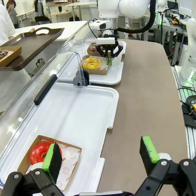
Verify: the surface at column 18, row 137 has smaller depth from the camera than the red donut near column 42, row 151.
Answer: yep
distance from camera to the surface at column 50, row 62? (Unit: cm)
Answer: Looks like 40.5 centimetres.
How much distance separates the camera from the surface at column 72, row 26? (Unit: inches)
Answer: I'd say 52.7 inches.
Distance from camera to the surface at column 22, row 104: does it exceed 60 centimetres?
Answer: nope
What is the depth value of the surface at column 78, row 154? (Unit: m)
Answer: Roughly 0.381 metres.
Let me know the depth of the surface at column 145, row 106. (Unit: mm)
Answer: Depth: 522 millimetres.
